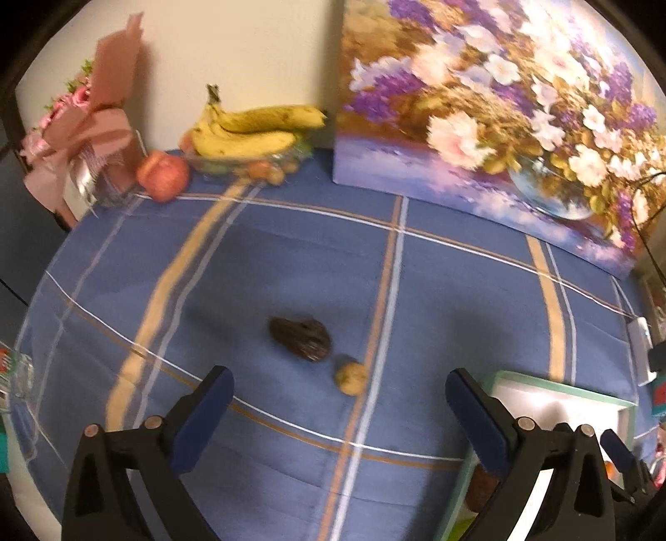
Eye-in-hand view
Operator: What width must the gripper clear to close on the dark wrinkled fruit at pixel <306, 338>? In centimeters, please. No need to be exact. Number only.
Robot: 3
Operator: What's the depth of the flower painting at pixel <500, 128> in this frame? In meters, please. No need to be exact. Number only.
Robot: 0.21
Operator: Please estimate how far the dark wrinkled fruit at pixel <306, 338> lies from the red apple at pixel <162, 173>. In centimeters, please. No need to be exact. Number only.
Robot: 33
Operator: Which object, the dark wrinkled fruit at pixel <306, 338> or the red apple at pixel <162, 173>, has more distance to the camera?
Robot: red apple
